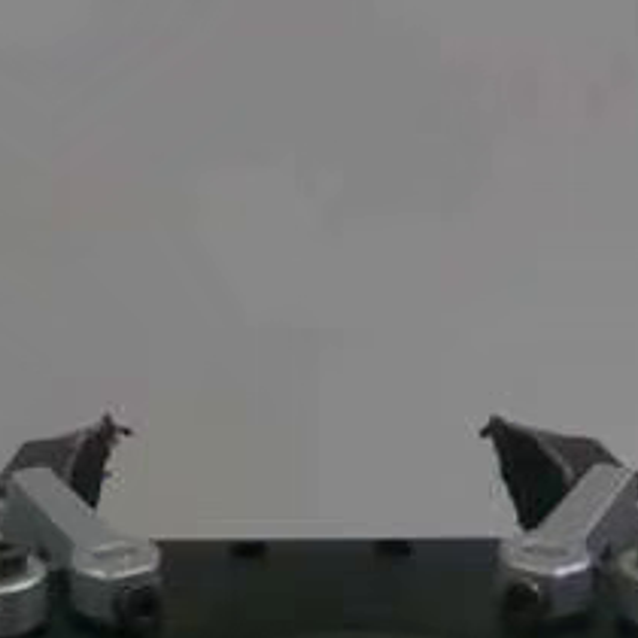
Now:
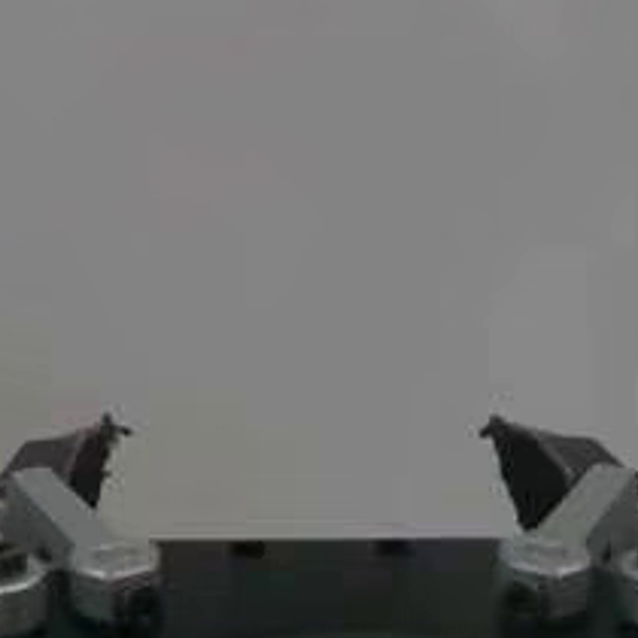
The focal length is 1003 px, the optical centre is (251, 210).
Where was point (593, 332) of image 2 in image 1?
[512, 341]
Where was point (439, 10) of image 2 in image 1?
[362, 20]
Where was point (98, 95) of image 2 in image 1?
[19, 98]
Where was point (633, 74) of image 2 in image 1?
[552, 87]
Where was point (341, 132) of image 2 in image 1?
[264, 139]
